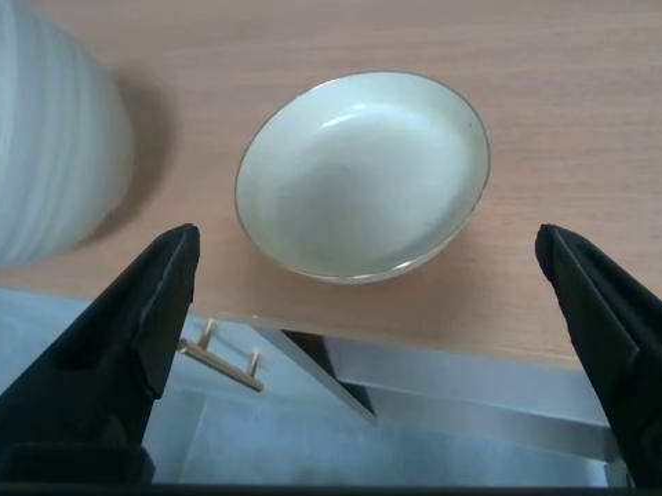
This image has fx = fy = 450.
The distance between the lens and point 186,174 is 361 mm.
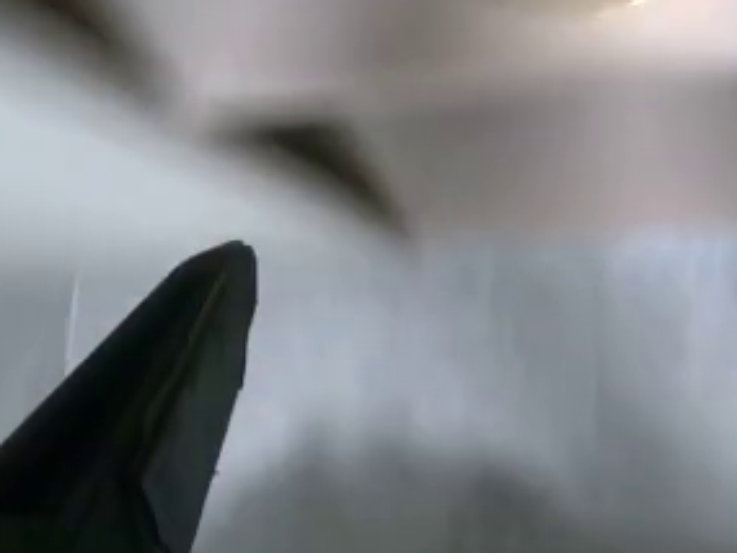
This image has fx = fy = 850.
The distance between the lens and point 500,357 is 767 mm.
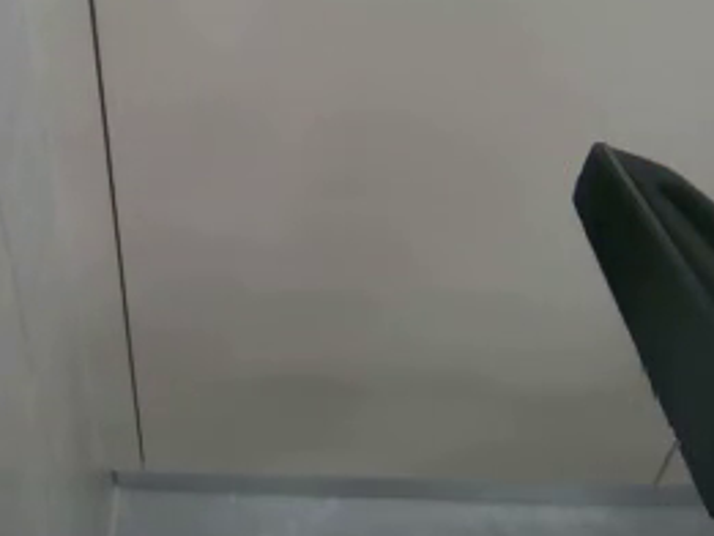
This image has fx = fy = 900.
The distance between the lens and point 47,50 is 416 mm.
